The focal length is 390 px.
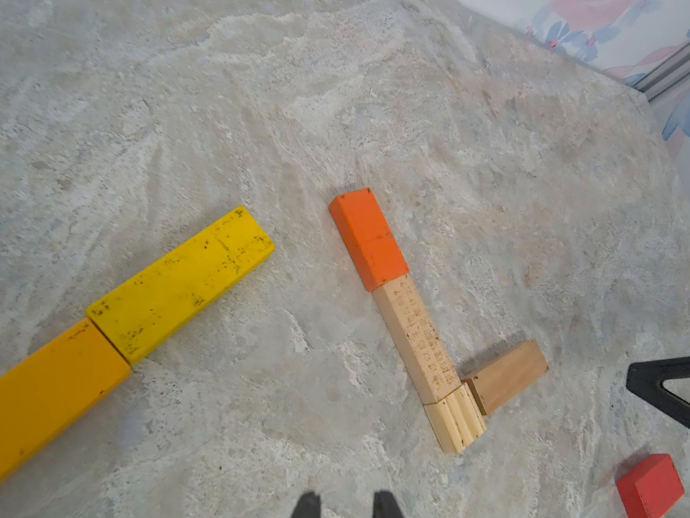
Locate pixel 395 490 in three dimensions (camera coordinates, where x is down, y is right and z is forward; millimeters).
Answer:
(123, 29, 217)

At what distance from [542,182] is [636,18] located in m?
0.32

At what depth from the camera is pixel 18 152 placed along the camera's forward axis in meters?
0.20

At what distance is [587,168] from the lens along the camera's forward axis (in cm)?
44.6

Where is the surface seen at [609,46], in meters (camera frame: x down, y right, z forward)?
(-0.275, 0.367, 0.561)

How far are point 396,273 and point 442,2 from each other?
316 mm

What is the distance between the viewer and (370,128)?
1.020 ft

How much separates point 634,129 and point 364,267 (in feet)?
1.67

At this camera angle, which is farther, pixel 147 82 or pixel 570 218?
pixel 570 218

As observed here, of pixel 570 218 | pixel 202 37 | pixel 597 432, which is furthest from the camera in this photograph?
pixel 570 218

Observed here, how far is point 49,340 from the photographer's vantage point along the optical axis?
0.17 meters

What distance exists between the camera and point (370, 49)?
0.34 metres

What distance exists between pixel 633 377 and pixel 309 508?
22.8cm

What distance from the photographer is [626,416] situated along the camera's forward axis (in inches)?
13.04

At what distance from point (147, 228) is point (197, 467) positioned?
4.52 inches

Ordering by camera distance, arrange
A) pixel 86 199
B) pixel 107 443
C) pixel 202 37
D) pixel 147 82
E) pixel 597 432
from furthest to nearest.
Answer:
pixel 597 432
pixel 202 37
pixel 147 82
pixel 86 199
pixel 107 443

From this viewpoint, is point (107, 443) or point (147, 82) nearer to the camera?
point (107, 443)

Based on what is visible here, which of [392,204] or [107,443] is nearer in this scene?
[107,443]

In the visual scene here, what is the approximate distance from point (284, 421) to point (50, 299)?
0.398 feet

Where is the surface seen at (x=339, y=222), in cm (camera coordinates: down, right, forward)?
(-2.2, -0.4, 26.0)

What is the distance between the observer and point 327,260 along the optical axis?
0.823ft

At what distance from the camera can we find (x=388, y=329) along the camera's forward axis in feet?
0.83

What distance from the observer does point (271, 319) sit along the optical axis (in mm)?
221
